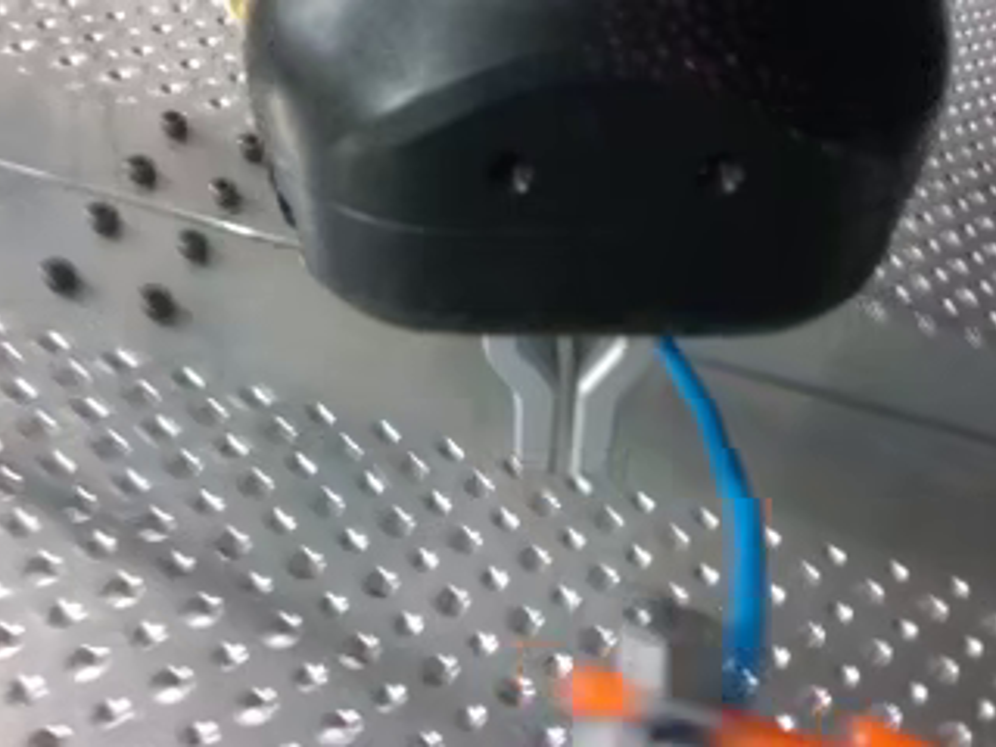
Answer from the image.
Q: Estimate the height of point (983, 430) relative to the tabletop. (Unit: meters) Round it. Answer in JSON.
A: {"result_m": 0.00}
